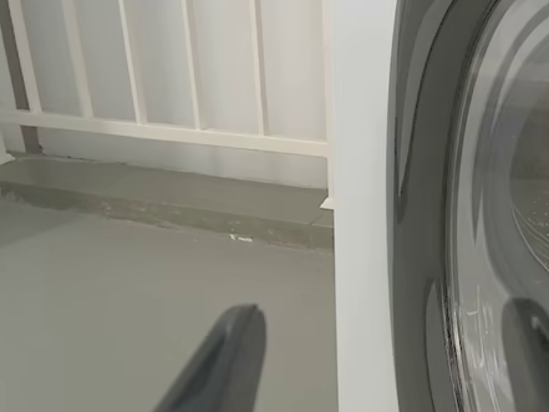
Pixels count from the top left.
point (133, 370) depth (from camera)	1.13 m
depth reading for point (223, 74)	1.64 m
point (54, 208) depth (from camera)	1.99 m
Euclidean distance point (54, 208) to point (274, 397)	1.22 m
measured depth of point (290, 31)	1.52 m
